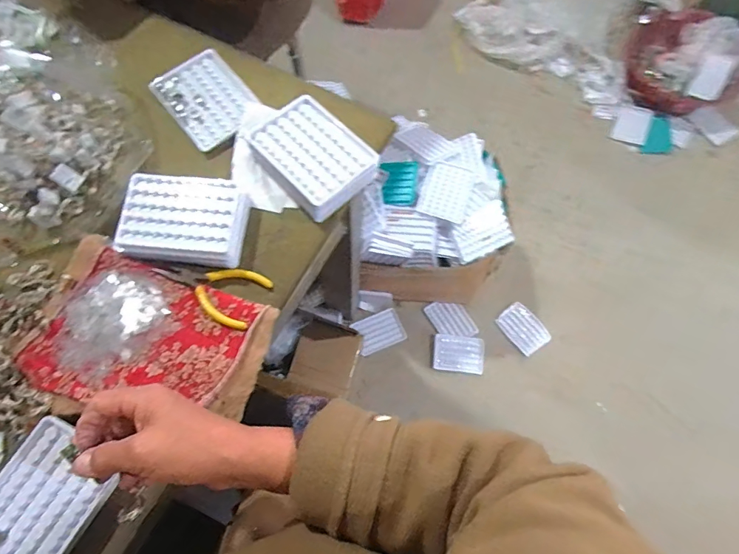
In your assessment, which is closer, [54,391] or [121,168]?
[54,391]

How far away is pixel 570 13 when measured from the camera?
1.44 m

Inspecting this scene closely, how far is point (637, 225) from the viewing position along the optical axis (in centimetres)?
131.1

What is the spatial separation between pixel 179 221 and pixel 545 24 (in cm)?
144.2

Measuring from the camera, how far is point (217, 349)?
0.43m

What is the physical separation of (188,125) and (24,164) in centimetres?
17.7

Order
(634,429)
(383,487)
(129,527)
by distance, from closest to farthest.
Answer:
(383,487), (129,527), (634,429)

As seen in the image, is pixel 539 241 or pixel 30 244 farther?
pixel 539 241

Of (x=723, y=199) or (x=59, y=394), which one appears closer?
(x=59, y=394)

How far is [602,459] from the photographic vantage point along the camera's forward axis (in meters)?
1.19

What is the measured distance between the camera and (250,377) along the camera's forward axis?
432mm

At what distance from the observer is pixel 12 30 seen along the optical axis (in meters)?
0.55

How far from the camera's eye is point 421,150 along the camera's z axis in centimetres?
96.3

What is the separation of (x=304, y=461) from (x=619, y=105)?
155.3 cm

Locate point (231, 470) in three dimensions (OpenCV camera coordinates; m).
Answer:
(-0.094, 0.132, 0.285)

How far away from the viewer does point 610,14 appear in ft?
4.69

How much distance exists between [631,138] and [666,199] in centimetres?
21.8

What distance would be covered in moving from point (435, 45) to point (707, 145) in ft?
2.85

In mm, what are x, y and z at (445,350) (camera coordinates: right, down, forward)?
(197, 197, 1155)

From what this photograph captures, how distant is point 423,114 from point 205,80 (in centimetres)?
96.5

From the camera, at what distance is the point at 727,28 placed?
4.546ft

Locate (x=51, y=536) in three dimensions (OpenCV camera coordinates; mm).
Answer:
(-277, 226, 353)

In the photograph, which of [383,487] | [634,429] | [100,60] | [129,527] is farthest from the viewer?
[634,429]
